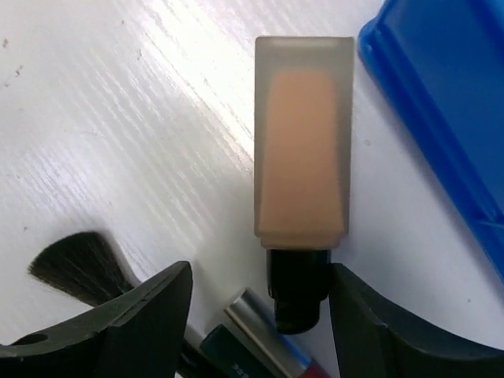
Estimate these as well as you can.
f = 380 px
[request] The tan foundation tube seen at (302, 137) — how long is it?
[reply] 0.106 metres.
[request] Where along the depth axis is the tan foundation tube seen at (302, 137), counting from the camera?
[reply] 0.128 metres.
[request] Let's figure out how wide the tan foundation tube seen at (302, 137) is.
[reply] 0.032 metres.
